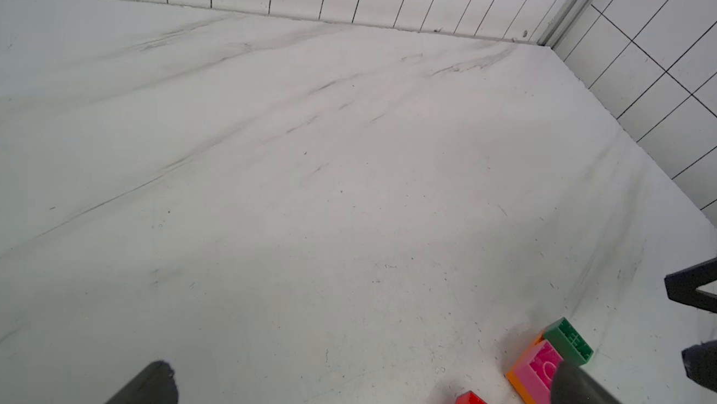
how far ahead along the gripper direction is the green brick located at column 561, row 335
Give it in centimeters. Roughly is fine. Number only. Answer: 14
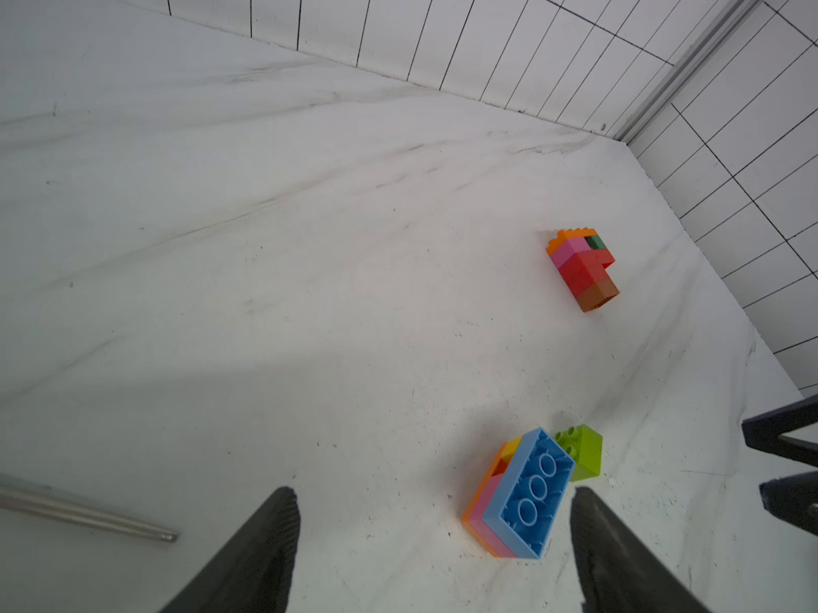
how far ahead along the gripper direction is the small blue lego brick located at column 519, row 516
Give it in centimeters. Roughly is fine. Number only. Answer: 6
